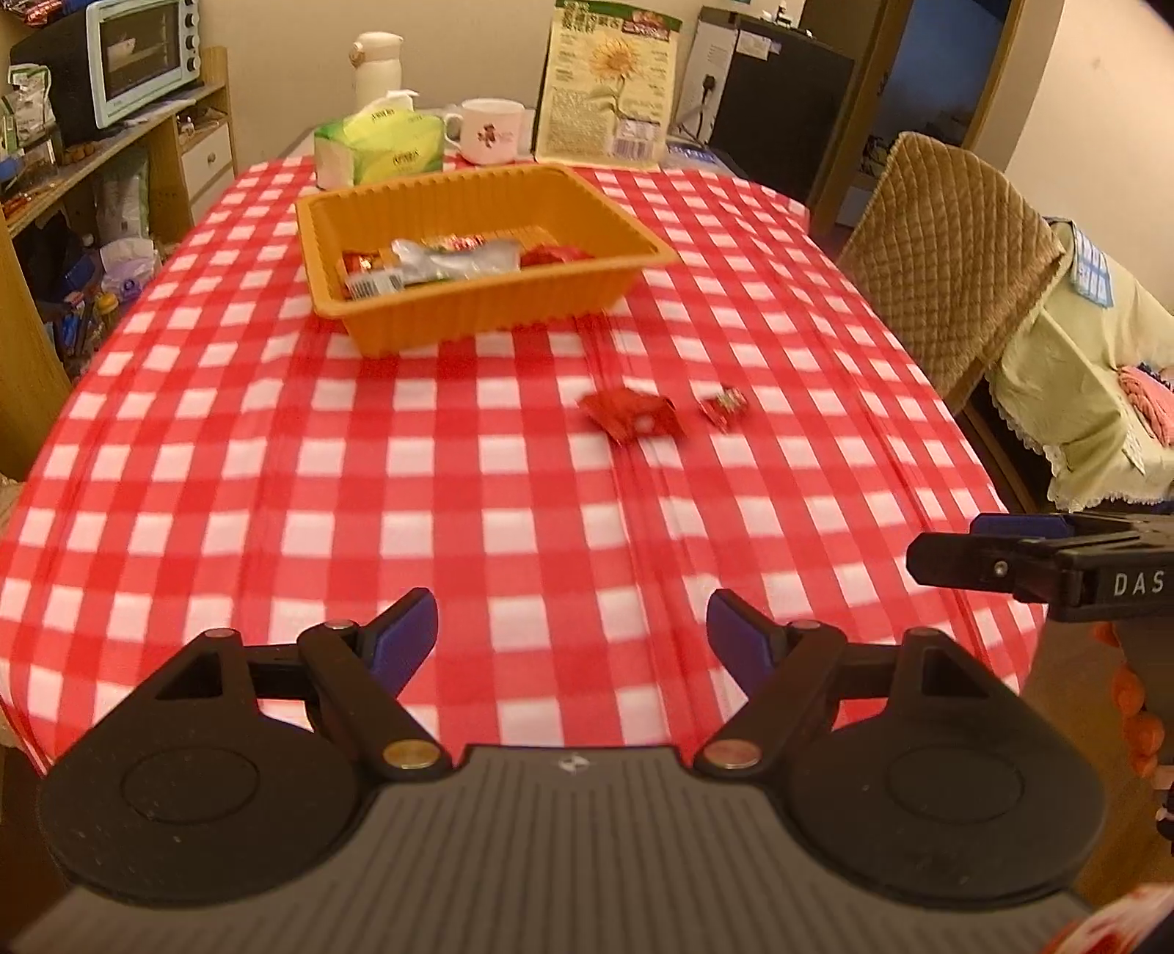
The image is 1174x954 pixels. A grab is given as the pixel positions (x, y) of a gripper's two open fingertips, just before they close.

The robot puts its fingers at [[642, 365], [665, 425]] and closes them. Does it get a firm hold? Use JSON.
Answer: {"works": false, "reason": "misses"}

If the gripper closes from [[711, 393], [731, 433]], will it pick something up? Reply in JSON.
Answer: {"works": true}

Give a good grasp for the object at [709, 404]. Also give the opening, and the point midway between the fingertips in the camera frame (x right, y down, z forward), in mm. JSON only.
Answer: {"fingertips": [[698, 392], [747, 427]], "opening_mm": 45, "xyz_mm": [110, -40, 387]}

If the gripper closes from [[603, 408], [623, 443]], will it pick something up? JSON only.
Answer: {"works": false, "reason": "finger_hits_object"}

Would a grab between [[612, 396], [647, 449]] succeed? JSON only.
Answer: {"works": true}

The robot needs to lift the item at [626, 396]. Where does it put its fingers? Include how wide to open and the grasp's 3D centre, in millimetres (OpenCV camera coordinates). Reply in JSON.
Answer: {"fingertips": [[591, 385], [638, 471]], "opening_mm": 79, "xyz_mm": [27, -25, 356]}

